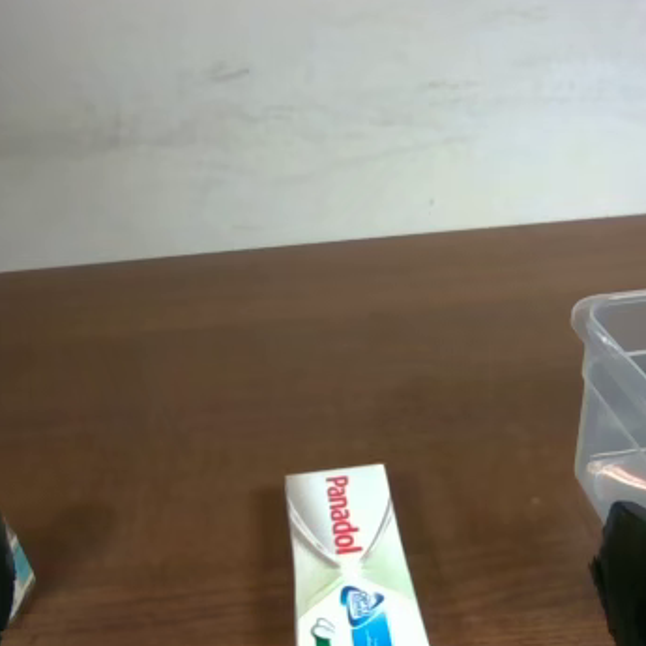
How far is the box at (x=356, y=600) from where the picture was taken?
Approximately 23.9 cm.
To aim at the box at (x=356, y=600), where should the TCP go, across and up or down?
1.9 cm right / 13.1 cm down.
